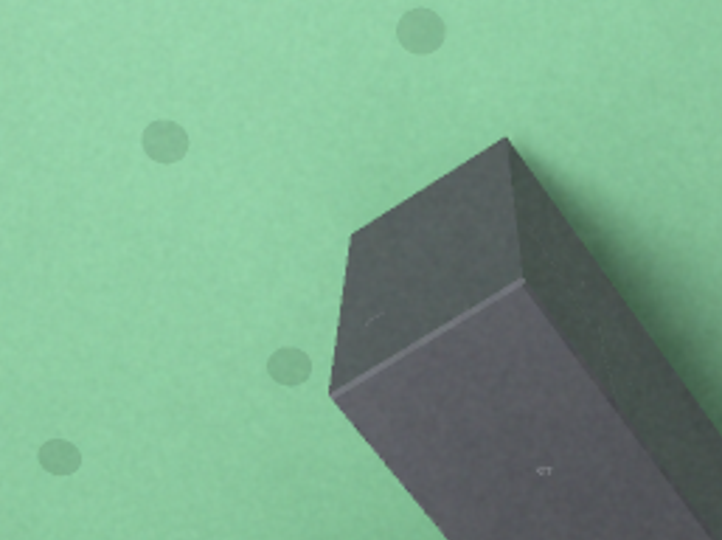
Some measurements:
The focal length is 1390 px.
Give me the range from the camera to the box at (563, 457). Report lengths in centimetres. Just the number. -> 23.0
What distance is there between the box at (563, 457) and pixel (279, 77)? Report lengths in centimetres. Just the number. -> 9.2
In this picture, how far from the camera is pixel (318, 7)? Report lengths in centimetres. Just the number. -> 26.2
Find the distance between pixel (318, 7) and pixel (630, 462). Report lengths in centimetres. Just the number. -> 10.2
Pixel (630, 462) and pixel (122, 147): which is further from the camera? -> pixel (122, 147)
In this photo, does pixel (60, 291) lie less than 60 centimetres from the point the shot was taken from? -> yes
